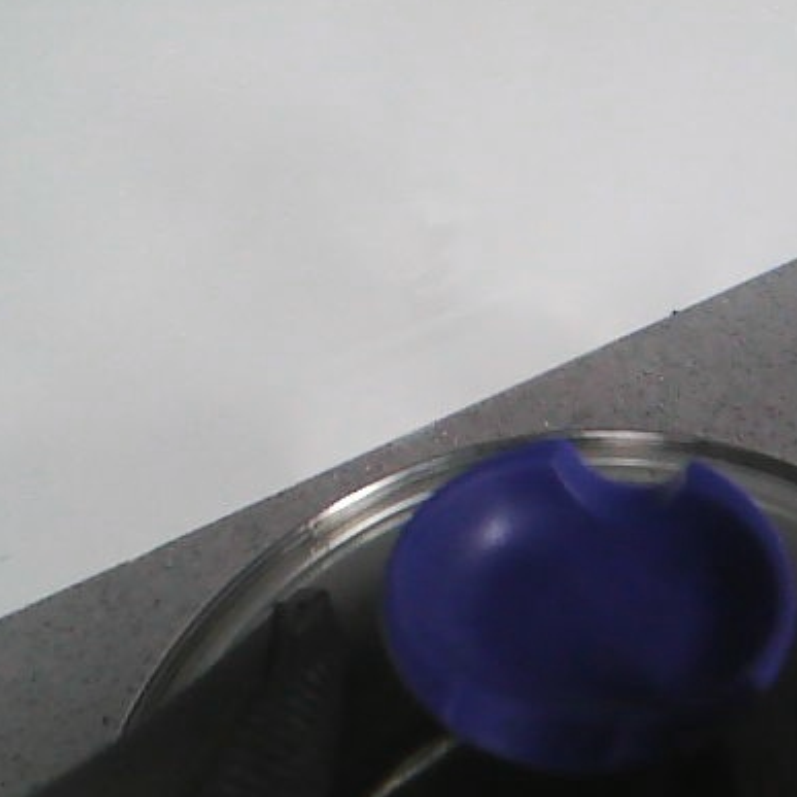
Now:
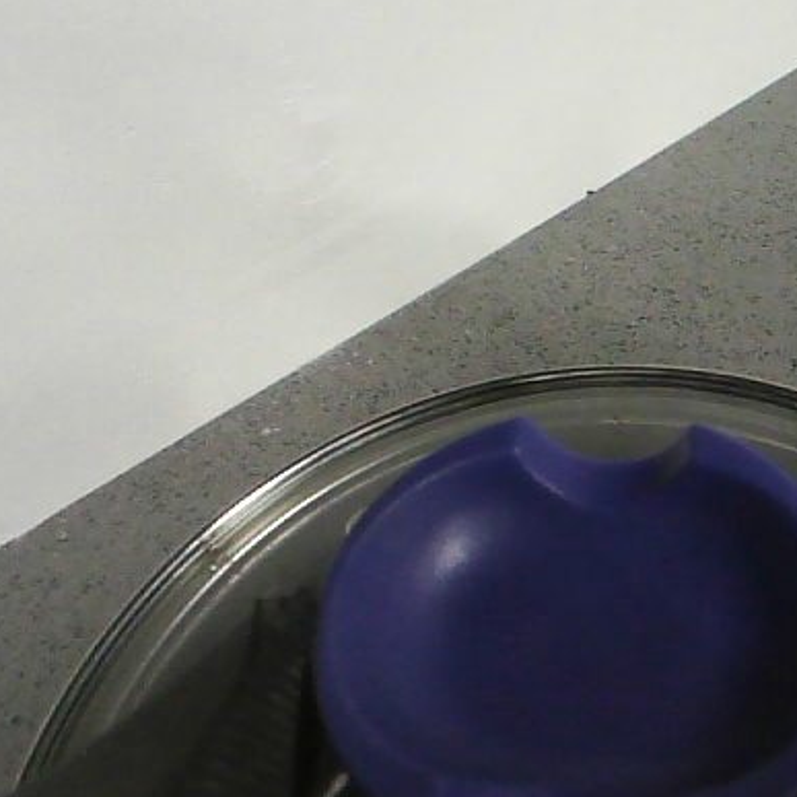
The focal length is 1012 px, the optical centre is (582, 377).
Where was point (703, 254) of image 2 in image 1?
[772, 378]
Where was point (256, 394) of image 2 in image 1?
[352, 459]
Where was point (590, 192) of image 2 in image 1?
[674, 312]
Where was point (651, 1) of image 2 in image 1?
[747, 148]
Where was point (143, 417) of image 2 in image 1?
[253, 466]
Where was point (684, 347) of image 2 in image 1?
hidden
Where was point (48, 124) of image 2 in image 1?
[218, 208]
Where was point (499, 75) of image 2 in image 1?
[601, 200]
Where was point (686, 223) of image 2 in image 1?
[760, 348]
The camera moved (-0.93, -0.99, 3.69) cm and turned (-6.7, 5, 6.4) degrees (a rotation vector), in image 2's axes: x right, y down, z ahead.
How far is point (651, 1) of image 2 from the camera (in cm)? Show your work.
Match in image 1: (747, 148)
Lens distortion: small
With the camera's turn undone = (747, 148) rotated by (6.7, -5, -6.4) degrees = (628, 10)
Disparity in x = 628 - 651 = -23 px
Pixels from centre = 628 - 582 = 46 px
Depth = (focal length * move right - pixels from centre * move ahead) / disparity = (1012 * (-0.93) - 46 * 3.69) / (-23) = (-941.16 - 169.74) / (-23) = -1110.9 / (-23) = 48.3 cm
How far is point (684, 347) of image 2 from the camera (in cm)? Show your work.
Match in image 1: hidden, so can't triangulate
Estimated depth ~ 43.5 cm
